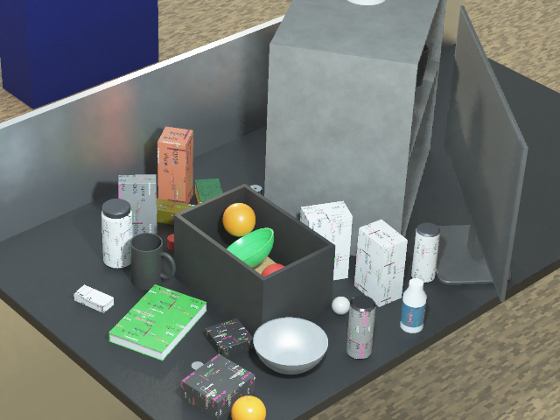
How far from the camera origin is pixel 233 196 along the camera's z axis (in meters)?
3.214

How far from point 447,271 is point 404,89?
46.1 centimetres

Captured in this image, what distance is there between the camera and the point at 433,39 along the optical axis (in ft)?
11.553

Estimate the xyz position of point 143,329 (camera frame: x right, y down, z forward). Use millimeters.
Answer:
(-287, 251, 3031)

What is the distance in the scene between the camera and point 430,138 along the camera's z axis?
3.676 m

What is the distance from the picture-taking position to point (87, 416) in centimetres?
380.3

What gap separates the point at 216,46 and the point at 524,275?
925 millimetres

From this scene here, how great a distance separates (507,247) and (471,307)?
26.3 cm

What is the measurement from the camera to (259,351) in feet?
9.763

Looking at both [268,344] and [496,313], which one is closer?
[268,344]

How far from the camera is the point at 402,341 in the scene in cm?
306.4

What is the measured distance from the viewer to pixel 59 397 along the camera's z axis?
369.6 centimetres

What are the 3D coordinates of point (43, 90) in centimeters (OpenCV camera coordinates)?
(-88.1, -44.4, 537.4)

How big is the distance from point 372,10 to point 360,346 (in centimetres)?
75.7

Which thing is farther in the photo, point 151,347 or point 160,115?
point 160,115

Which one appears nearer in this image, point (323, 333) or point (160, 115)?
point (323, 333)

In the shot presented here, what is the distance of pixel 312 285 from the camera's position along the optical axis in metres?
3.064
